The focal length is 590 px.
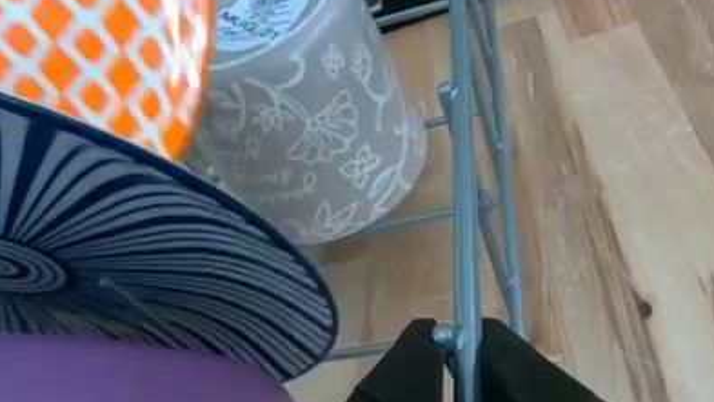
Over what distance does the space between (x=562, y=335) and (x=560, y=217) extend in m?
0.065

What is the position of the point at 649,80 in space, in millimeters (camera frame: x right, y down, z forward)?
(161, -66, 321)

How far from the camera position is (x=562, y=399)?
69 millimetres

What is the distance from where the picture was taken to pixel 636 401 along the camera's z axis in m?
0.214

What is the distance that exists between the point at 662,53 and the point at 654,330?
0.581 feet

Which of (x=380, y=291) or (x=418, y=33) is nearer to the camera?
(x=380, y=291)

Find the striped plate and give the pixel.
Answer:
[15,241]

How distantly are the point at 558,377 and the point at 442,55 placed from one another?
36.3 centimetres

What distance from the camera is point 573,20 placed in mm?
382

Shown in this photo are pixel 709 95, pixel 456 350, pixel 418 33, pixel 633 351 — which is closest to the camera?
pixel 456 350

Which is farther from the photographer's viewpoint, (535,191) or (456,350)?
(535,191)

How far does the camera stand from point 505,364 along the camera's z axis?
3.16 inches

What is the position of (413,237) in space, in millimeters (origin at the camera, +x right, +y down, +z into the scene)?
(30, 20, 312)

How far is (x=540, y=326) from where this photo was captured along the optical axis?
25.0 cm

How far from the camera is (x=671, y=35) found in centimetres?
33.8

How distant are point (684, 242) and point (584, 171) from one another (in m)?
0.064

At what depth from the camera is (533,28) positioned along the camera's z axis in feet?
1.292

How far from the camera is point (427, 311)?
10.94 inches
